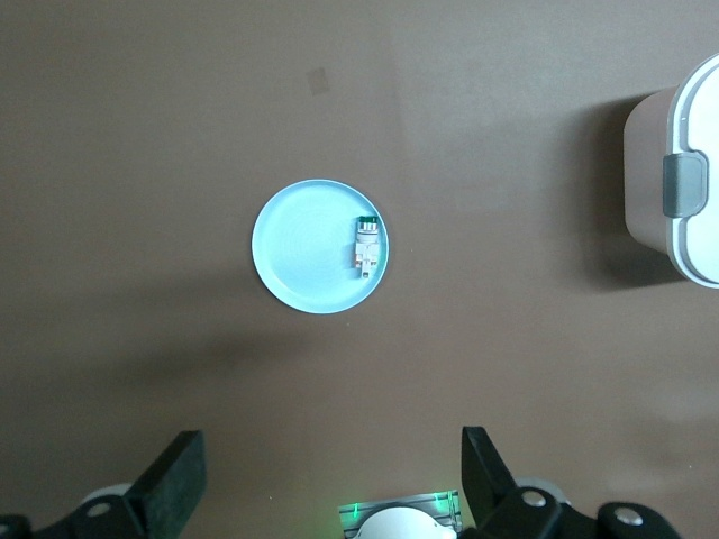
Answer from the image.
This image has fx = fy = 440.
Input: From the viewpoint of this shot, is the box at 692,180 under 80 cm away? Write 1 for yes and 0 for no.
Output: 1
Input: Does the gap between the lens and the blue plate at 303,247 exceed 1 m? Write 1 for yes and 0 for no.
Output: 0
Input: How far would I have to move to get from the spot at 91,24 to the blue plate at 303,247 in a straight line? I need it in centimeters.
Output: 38.2 cm.
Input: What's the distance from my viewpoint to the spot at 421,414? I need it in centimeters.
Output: 66.6 cm.
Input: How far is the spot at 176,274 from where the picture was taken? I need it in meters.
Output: 0.614 m.
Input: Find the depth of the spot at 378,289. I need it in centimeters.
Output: 61.8 cm.
